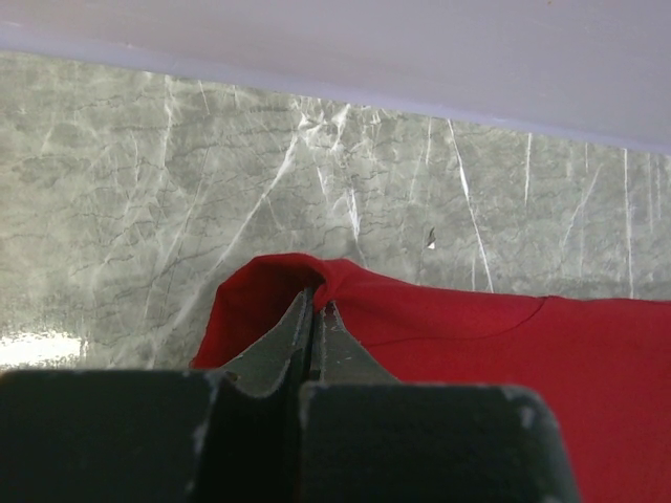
what's the gap in depth from the surface at (250, 314) to the surface at (340, 82)

My estimate is 0.061 m.

Of the surface at (167, 238) and the surface at (337, 159), which has the smaller depth?

The surface at (167, 238) is nearer the lens.

Is the surface at (263, 365) nearer to the point the photo was taken from than the surface at (199, 202)?

yep

Say how far the surface at (340, 82) is from the surface at (263, 365).

roughly 0.220 m

Give me the depth of the surface at (430, 324).

I'd say 0.232 m.

If you measured straight from the surface at (250, 314) to the surface at (430, 324) with a ruler, what would you get?

Close to 0.102 m.

What's the 3D distance the surface at (167, 238) to the surface at (199, 202)?

approx 0.024 m

